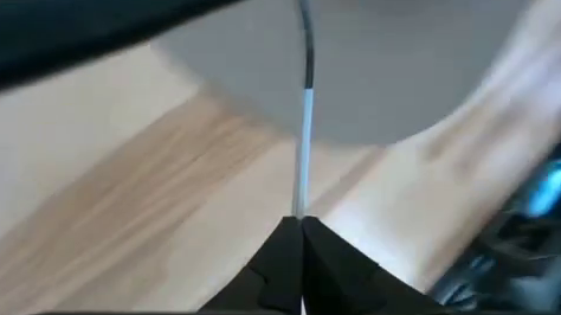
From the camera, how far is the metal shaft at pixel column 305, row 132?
Looks like 22.7 cm.
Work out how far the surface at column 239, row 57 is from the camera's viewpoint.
About 19.3 cm from the camera.
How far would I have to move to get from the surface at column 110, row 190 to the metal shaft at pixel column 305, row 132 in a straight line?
They're about 11.2 cm apart.
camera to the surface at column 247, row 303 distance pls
Somewhere near 6.0 cm.
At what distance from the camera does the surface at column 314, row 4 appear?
Close to 21.4 cm.
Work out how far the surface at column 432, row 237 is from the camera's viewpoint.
It's about 33.0 cm away.
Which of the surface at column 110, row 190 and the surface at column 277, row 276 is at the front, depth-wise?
Looks like the surface at column 277, row 276.
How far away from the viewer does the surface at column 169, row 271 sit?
Roughly 18.9 cm from the viewpoint.
